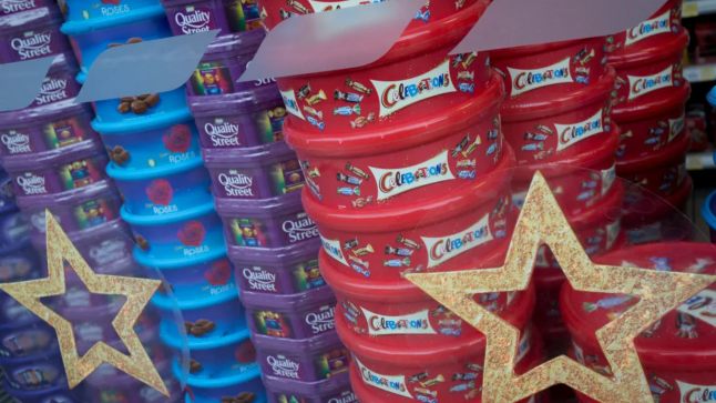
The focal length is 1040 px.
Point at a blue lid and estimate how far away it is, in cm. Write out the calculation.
Position in the image: (112, 21)
Edge pixels: (61, 30), (164, 11)
Span in pixels = √((164 - 61)² + (30 - 11)²) = 105 px
Physical span ≈ 17.0 cm
Distance from the camera = focal length · physical span / span in pixels = 1040 · 17.0 / 105 = 168.4 cm
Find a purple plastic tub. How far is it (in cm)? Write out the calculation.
Position in the image: (73, 208)
Edge pixels: (23, 213), (121, 201)
Span in pixels = √((121 - 23)² + (213 - 201)²) = 99 px
Physical span ≈ 17.8 cm
Distance from the camera = focal length · physical span / span in pixels = 1040 · 17.8 / 99 = 187.0 cm
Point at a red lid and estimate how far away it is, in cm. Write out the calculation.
Position in the image: (402, 132)
Edge pixels: (296, 150), (498, 106)
Span in pixels = √((498 - 296)² + (150 - 106)²) = 207 px
Physical span ≈ 26.1 cm
Distance from the camera = focal length · physical span / span in pixels = 1040 · 26.1 / 207 = 131.1 cm
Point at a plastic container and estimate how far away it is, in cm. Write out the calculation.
Position in the image: (403, 157)
Edge pixels: (306, 179), (499, 134)
Span in pixels = √((499 - 306)² + (179 - 134)²) = 198 px
Physical span ≈ 25.4 cm
Distance from the camera = focal length · physical span / span in pixels = 1040 · 25.4 / 198 = 133.4 cm
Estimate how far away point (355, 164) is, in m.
1.332
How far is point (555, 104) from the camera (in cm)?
147.2
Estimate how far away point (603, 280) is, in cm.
120.6
